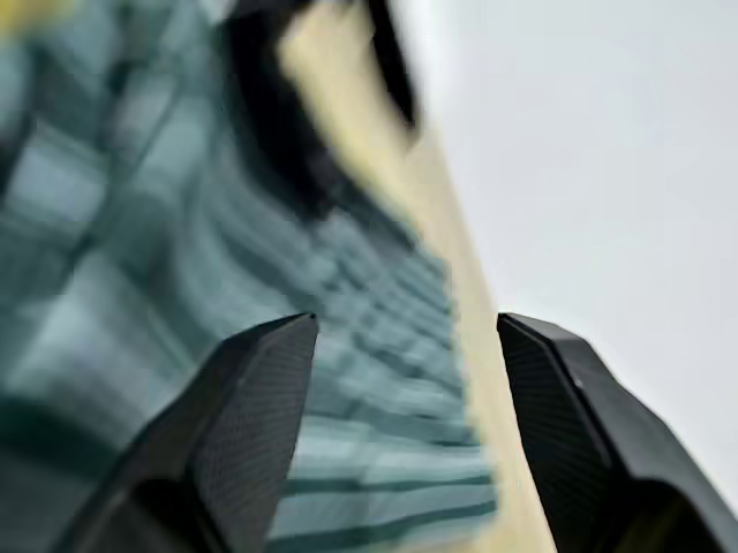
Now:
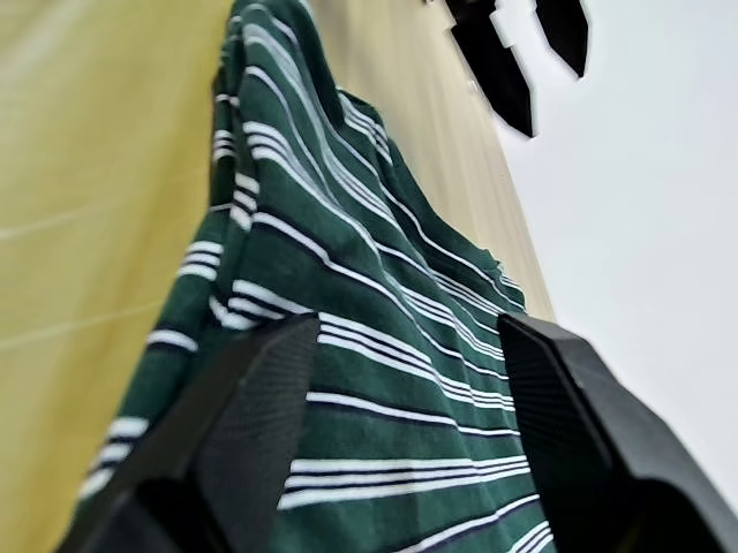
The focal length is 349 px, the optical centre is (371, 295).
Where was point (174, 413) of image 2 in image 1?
on the gripper
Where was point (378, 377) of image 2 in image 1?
hidden
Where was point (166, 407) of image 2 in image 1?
on the gripper
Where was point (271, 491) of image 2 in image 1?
on the gripper
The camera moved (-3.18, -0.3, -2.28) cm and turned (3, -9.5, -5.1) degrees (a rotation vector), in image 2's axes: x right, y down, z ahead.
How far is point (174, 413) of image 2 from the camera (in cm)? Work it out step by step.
Same point in image 1: it moves with the camera, so can't triangulate
Estimated depth ~ 6.1 cm
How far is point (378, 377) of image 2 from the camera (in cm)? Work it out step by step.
Same point in image 1: hidden, so can't triangulate
Estimated depth ~ 13.6 cm
